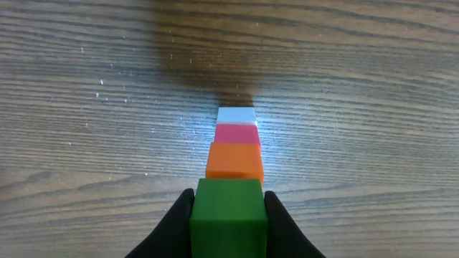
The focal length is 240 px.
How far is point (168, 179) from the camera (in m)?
0.200
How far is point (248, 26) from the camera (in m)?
0.149
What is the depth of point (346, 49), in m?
0.154
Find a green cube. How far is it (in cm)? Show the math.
Pixel: (228, 219)
Opposite edges: (190, 218), (267, 218)
Span in pixels = 267 - 190 = 77 px
True span ~ 2.6 cm
Depth = focal length * true span / span in pixels = 240 * 2.6 / 77 = 8.1 cm
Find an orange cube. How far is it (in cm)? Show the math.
Pixel: (234, 158)
Opposite edges: (208, 158), (262, 165)
Span in pixels = sqrt((262 - 208)**2 + (165 - 158)**2) = 54 px
True span ~ 2.5 cm
Depth = focal length * true span / span in pixels = 240 * 2.5 / 54 = 11.1 cm
